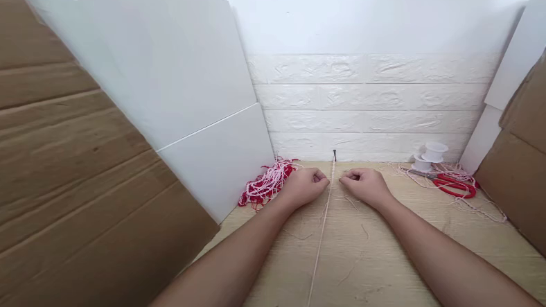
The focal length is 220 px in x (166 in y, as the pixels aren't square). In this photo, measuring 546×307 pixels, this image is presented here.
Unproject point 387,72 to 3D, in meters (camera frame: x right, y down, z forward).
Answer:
(0.215, -0.209, 0.365)

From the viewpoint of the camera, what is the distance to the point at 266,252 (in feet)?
1.18

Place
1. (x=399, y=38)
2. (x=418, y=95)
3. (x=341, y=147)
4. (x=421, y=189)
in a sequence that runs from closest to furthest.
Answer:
(x=399, y=38) → (x=418, y=95) → (x=421, y=189) → (x=341, y=147)

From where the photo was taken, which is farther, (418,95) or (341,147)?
(341,147)

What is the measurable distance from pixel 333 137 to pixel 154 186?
1.167 feet

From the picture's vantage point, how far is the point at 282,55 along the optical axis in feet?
1.35

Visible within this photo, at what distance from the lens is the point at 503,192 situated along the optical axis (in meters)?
0.31

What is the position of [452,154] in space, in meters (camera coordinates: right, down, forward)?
(0.440, 0.008, 0.445)

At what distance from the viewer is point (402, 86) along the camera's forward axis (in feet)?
1.23

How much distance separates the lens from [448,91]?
0.35 metres

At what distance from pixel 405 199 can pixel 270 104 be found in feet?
1.31

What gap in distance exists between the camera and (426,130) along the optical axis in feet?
1.40

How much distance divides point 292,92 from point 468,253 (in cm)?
46.6

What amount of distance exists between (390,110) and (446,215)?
0.30 meters

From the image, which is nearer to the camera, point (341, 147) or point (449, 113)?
point (449, 113)

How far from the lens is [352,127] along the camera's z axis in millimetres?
481

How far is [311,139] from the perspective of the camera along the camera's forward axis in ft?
1.80

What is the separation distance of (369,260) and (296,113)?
0.40 meters

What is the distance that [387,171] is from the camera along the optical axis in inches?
19.56

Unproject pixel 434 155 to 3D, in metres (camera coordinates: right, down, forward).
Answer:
(0.369, 0.011, 0.427)

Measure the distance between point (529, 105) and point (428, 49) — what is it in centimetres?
21.1

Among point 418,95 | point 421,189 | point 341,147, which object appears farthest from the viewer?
point 341,147
